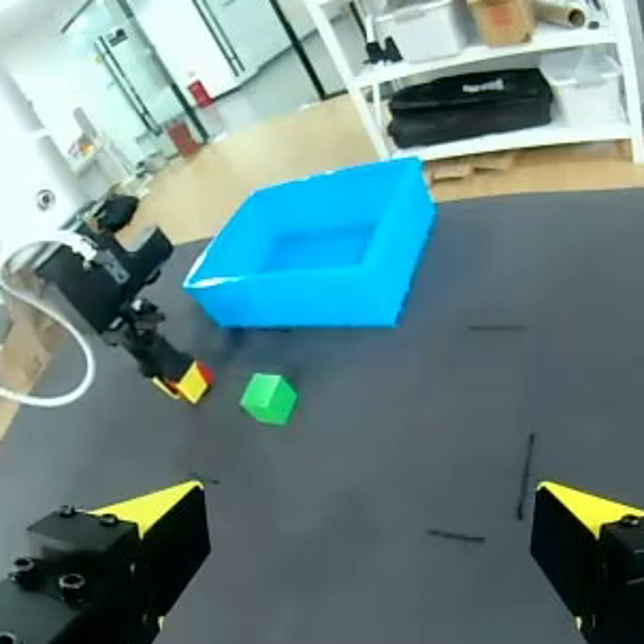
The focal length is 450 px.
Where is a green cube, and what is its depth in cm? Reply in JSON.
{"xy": [269, 397], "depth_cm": 35.0}
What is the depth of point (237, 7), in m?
2.924
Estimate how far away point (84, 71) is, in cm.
292.1
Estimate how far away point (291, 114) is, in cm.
341.4
